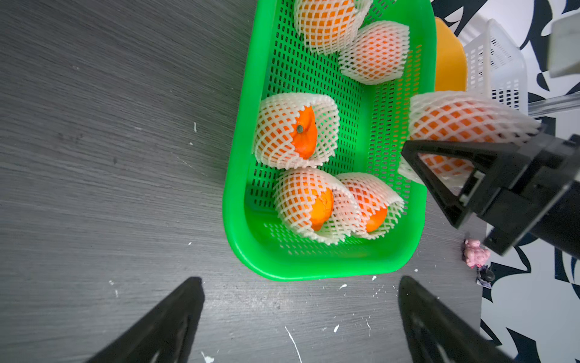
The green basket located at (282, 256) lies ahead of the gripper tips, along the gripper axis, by 64 millimetres.
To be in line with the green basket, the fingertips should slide 11 millimetres left.
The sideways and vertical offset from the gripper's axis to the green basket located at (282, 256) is 11 millimetres left and 49 millimetres down.
